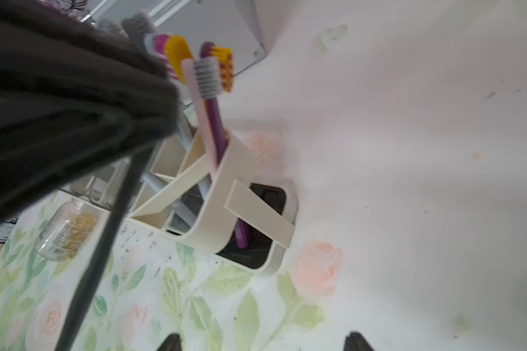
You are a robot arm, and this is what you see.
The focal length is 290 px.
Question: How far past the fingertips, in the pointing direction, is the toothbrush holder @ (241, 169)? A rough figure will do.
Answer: 5 inches.

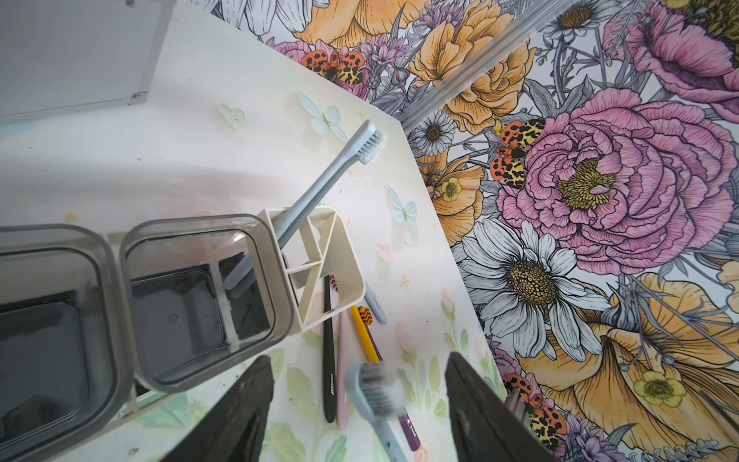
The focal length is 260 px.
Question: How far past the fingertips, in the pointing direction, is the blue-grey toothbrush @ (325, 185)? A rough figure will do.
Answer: 4 inches.

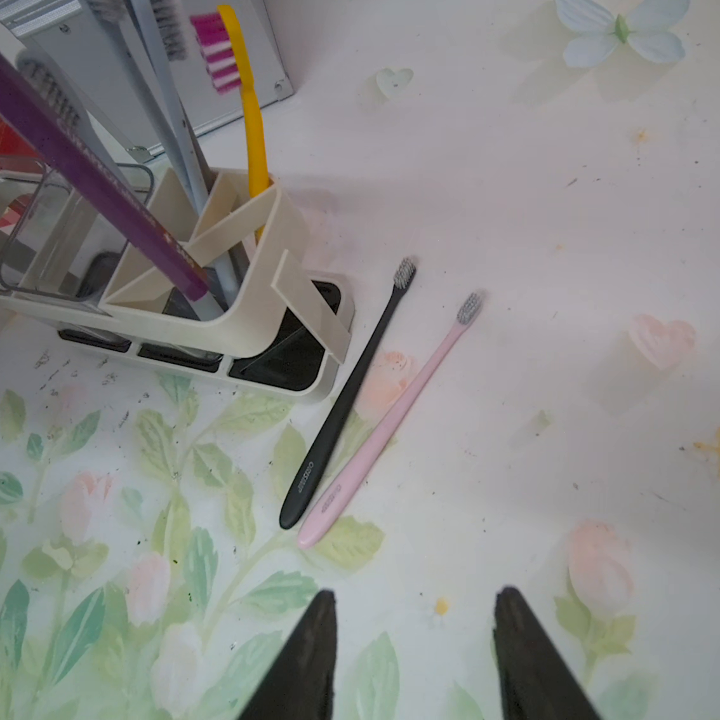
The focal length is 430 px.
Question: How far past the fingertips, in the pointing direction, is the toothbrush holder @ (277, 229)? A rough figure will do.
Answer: 6 inches.

